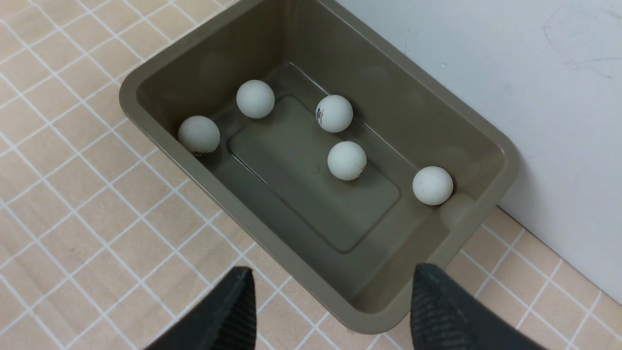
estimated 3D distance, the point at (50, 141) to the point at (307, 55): 28.2 cm
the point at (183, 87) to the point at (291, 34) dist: 13.7 cm
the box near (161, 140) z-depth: 36.1 cm
